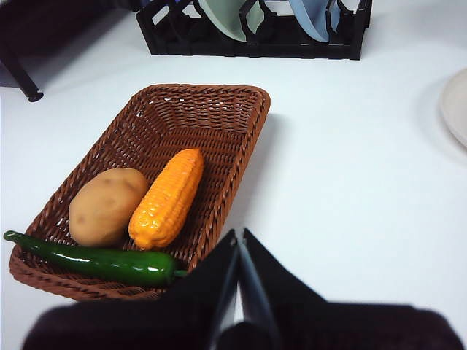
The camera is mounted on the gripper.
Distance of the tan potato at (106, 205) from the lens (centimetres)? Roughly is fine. 32 centimetres.
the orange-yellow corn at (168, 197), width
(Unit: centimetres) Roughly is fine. 5 centimetres.
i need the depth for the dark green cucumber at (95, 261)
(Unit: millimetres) 308 millimetres.
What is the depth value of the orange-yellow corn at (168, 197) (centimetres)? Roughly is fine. 32 centimetres.
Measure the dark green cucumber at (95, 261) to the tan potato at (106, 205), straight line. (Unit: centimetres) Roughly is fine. 5 centimetres.
